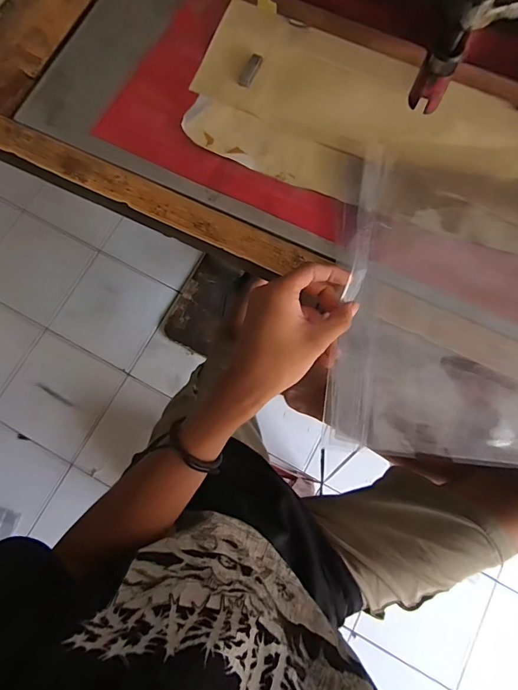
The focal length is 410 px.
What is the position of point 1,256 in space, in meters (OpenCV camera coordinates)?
(-0.846, -0.292, 1.358)

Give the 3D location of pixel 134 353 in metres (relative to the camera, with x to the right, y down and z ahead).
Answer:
(-0.378, 0.026, 1.251)

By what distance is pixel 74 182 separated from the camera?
1.347 ft

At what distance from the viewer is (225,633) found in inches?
10.19

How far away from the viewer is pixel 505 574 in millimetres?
1415

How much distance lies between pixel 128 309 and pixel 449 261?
1065 mm

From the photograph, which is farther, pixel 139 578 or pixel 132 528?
pixel 132 528

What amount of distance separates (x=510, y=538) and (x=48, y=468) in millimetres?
1170

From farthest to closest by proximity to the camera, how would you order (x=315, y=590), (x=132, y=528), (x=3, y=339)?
(x=3, y=339) → (x=315, y=590) → (x=132, y=528)

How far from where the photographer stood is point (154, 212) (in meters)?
0.401

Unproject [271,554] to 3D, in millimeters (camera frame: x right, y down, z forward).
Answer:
(13, 216, 426)

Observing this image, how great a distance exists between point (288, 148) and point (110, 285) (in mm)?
1022

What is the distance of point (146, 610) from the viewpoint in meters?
0.279

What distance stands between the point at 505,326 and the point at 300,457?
2.906ft

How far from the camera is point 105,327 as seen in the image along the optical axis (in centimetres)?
128.6

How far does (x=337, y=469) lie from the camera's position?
1018 millimetres

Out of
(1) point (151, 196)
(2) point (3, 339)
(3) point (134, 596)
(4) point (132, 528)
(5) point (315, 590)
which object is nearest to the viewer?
(3) point (134, 596)

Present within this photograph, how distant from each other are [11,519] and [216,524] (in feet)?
3.493

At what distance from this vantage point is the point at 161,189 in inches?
15.79

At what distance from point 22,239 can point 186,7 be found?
1148 millimetres

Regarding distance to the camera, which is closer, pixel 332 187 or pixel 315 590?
pixel 332 187

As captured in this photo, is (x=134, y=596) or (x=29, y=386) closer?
(x=134, y=596)

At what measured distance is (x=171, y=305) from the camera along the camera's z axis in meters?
1.269
